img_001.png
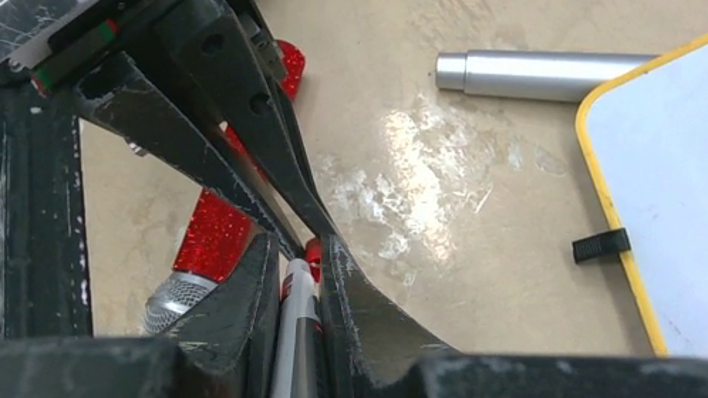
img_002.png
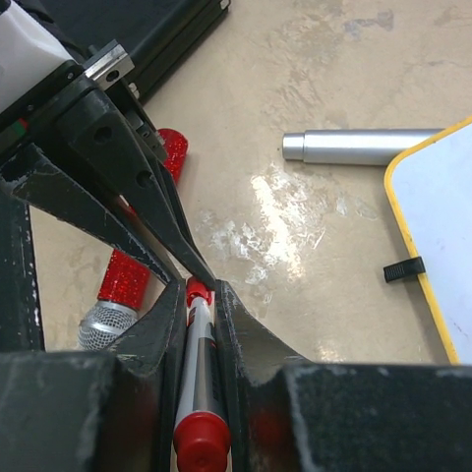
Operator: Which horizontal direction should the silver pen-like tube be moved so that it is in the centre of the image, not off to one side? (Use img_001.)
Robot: left
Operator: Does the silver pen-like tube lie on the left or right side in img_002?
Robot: right
